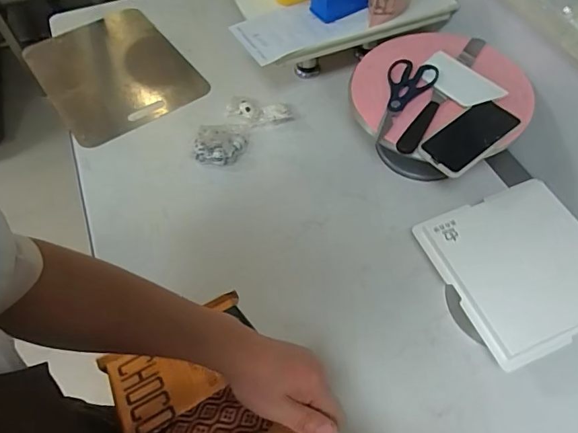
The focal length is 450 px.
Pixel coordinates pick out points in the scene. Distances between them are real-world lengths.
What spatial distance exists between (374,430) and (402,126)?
1.512 feet

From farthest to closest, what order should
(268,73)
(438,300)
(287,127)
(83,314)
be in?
(268,73) > (287,127) > (438,300) > (83,314)

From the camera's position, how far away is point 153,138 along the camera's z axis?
3.066ft

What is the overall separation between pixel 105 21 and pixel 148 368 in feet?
3.49

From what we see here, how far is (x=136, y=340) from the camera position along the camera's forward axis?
17.46 inches

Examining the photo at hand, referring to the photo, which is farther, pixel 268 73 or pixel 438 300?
pixel 268 73

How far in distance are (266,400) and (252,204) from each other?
45.9 centimetres

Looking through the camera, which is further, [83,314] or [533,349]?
[533,349]

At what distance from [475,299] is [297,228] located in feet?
1.02

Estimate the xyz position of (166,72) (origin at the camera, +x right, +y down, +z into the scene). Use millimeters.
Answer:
(-283, -334, 1053)

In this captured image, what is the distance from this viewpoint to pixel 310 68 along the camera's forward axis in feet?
3.38

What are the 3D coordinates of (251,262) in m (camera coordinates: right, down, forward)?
(-0.064, 0.079, 0.778)

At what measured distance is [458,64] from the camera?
2.573 ft

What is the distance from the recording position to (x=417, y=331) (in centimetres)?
68.7

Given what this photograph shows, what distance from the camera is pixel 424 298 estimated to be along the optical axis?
2.335 ft

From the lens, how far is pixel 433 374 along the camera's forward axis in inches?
25.68

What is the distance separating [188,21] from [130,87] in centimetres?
27.4

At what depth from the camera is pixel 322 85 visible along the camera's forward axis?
1027 mm

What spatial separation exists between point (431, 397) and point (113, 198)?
2.103 ft

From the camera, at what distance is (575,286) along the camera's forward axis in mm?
641

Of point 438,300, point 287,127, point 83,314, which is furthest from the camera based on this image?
point 287,127

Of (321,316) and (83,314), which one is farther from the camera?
(321,316)

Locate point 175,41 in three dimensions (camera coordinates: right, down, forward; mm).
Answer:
(-290, -448, 1162)
